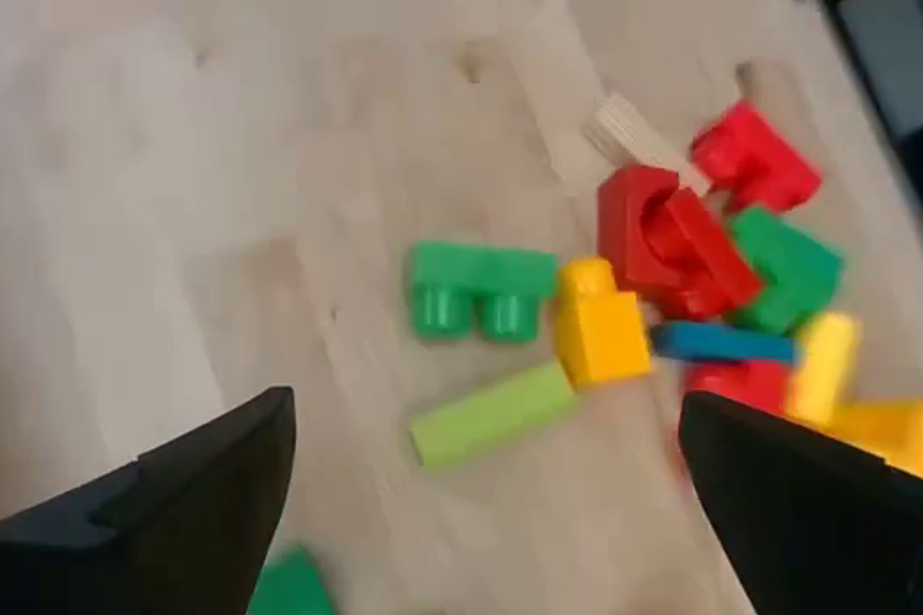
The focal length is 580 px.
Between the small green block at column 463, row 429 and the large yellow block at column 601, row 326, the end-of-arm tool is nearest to the small green block.
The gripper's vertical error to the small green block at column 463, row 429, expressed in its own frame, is 6.9 cm down.
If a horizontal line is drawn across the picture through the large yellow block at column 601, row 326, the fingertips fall below it.
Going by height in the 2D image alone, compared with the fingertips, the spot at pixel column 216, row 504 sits lower.
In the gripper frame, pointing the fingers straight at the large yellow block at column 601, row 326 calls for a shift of 6.0 cm right and 3.3 cm down.
